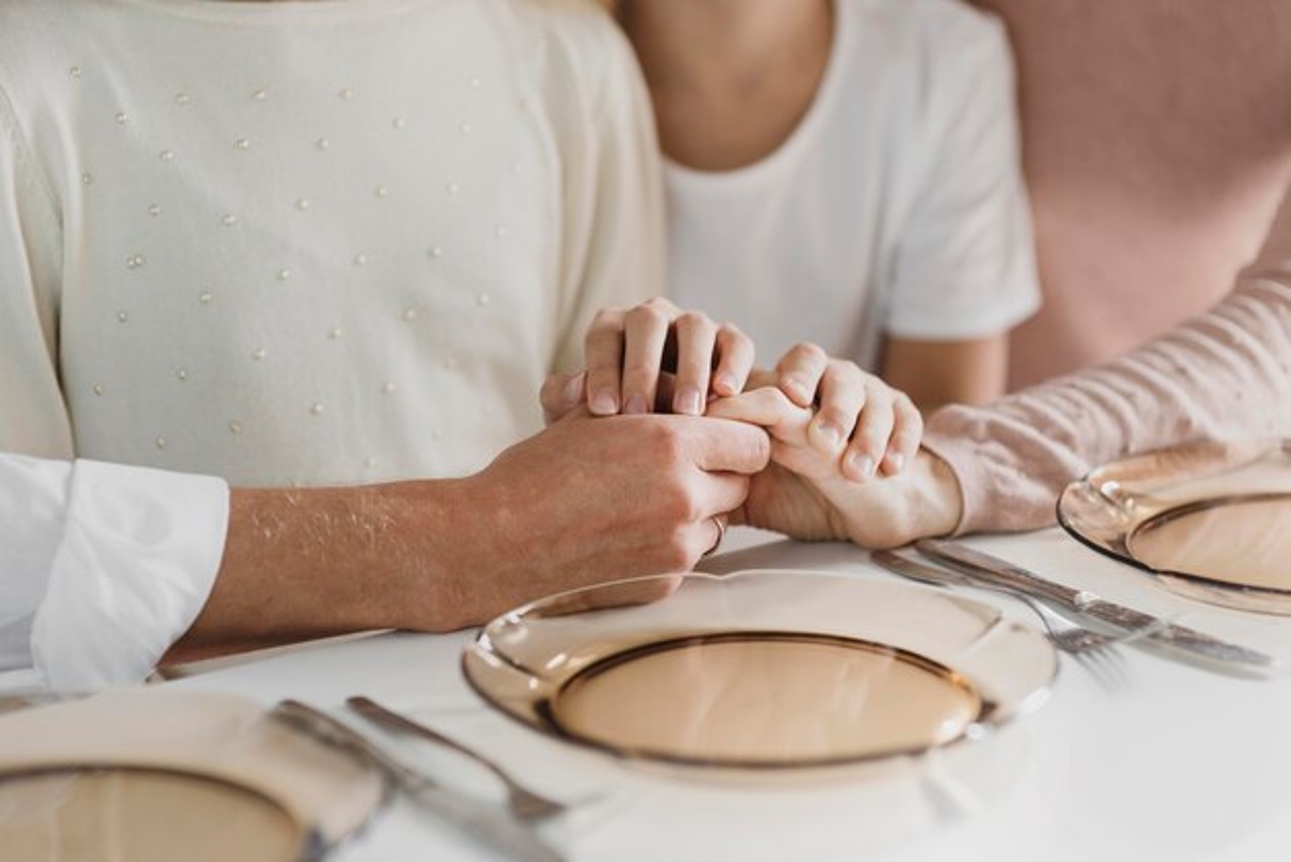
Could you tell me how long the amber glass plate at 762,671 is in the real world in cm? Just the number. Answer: 24.5
